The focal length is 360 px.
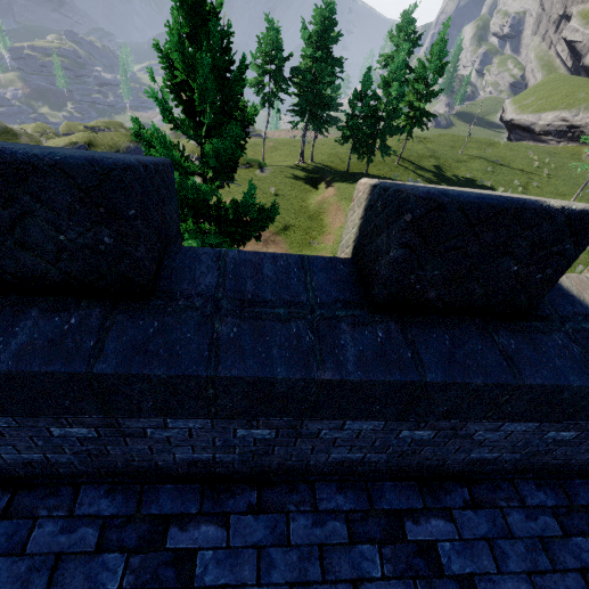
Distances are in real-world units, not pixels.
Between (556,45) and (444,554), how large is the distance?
10698cm

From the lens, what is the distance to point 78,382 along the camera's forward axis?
2176 mm

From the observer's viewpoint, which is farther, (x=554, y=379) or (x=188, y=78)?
(x=188, y=78)

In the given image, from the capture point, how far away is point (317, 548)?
302 cm

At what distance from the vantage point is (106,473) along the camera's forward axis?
3131mm

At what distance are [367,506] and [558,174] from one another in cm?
5700

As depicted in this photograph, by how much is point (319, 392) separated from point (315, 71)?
37.4 meters

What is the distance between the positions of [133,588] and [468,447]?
9.76ft

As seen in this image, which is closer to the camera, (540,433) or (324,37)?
(540,433)

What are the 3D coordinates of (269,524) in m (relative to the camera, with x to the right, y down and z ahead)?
(-0.22, 2.03, 3.11)

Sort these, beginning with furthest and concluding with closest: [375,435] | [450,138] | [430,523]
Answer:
[450,138] > [430,523] > [375,435]

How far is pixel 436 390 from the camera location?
2485mm

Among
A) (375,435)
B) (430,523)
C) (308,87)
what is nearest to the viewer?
(375,435)

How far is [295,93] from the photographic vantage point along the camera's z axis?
34215 mm

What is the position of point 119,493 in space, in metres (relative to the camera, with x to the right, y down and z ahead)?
(-1.55, 1.77, 3.13)

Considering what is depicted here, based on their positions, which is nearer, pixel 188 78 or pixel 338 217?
pixel 188 78

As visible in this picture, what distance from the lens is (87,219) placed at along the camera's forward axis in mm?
2142

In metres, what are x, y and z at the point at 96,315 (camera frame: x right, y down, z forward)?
(-1.33, 0.14, 2.42)

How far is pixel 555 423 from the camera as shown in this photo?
9.72 ft

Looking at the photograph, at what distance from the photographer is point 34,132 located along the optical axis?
55.2 meters

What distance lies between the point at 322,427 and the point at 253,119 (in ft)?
25.2

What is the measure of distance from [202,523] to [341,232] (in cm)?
2593

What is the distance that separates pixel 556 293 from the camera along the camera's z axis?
131 inches
